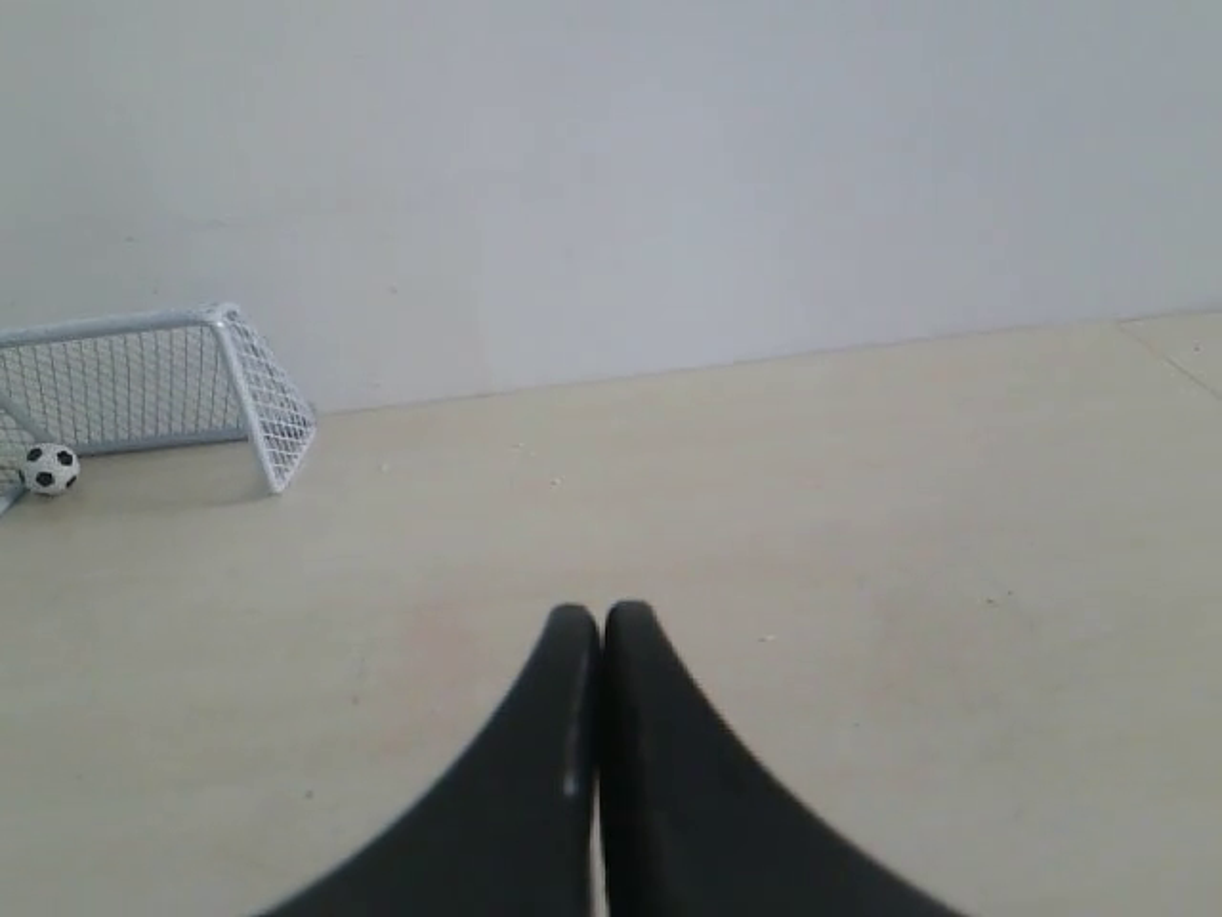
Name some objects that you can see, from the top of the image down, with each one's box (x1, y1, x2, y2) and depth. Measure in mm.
- white toy soccer goal: [0, 304, 317, 514], 644 mm
- black and white soccer ball: [19, 443, 80, 497], 648 mm

